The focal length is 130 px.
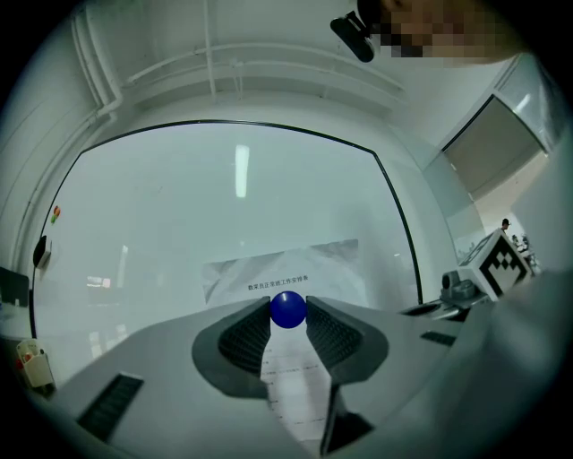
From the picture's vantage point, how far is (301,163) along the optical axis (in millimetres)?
277

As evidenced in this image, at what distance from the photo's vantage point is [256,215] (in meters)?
0.210

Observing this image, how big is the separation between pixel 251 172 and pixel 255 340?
9.81 inches

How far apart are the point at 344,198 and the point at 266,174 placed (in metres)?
0.166

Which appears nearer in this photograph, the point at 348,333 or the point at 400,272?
the point at 348,333

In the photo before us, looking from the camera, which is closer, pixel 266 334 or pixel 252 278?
pixel 266 334

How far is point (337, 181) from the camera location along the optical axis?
283mm

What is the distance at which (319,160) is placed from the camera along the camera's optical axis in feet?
0.968

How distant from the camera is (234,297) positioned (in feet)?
0.524

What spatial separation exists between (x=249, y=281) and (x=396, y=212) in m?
0.390

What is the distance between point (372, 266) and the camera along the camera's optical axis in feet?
0.745

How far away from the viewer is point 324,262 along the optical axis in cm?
20.7

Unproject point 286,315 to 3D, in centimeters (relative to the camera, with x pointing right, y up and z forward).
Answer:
(-0.1, -7.0, 10.0)

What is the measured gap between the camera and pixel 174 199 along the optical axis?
18.8 cm

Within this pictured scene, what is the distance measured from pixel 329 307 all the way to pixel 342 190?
0.844ft

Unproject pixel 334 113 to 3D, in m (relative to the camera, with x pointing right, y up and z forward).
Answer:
(0.212, 0.519, 0.478)

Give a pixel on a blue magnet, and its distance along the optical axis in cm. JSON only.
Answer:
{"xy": [287, 308], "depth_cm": 10.1}

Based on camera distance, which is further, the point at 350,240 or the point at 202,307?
the point at 350,240
